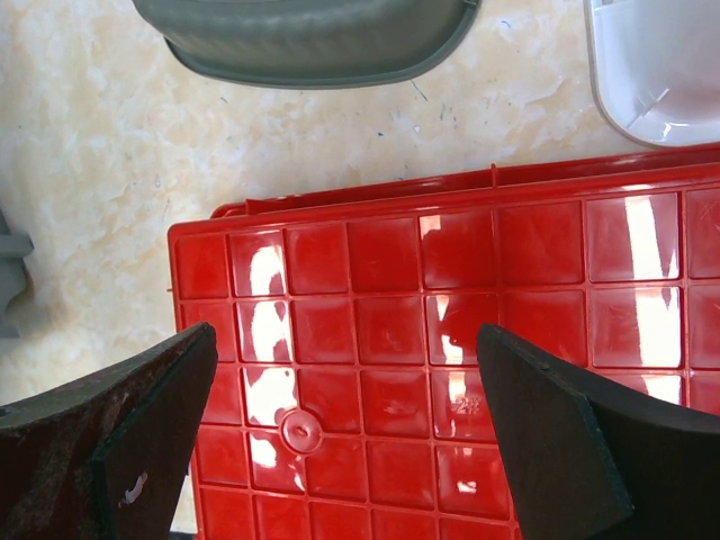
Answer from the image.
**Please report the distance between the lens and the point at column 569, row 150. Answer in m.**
Approx. 0.269 m

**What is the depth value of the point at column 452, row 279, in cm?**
Approx. 22.1 cm

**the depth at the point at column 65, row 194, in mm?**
Approx. 405 mm

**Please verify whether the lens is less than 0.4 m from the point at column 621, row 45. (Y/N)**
Y

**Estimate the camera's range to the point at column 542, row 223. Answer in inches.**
Approx. 8.0 in

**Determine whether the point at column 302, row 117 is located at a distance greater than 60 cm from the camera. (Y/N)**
N

